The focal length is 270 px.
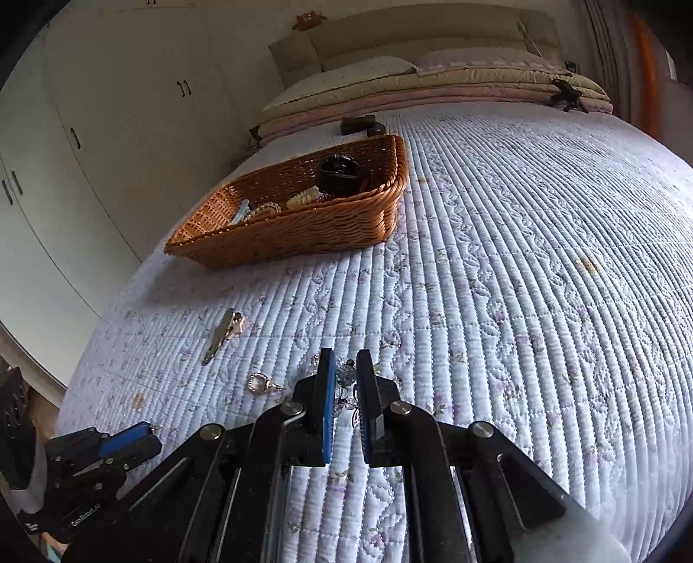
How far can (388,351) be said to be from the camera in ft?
0.544

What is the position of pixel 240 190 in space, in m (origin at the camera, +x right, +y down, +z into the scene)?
(-0.168, -0.156, 0.382)

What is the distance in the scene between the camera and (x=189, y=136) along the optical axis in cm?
124.9

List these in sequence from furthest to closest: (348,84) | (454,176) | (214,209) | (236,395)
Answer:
(348,84)
(214,209)
(454,176)
(236,395)

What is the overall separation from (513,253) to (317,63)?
1.709 metres

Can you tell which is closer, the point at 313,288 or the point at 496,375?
the point at 496,375

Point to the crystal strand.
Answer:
(347, 373)

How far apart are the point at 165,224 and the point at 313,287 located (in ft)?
4.475

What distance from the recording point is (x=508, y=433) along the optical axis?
10.5cm

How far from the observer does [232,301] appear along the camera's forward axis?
0.253 m

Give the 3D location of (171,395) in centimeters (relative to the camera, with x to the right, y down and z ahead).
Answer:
(-15.5, 9.5, 18.7)

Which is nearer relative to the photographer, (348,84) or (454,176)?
(454,176)

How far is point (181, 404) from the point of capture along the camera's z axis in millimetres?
177

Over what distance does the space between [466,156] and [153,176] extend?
1456 mm

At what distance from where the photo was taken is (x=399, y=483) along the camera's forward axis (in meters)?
0.106

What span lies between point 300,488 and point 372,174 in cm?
34.4

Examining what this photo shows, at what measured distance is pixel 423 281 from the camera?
0.199 m

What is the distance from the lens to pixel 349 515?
3.90 inches
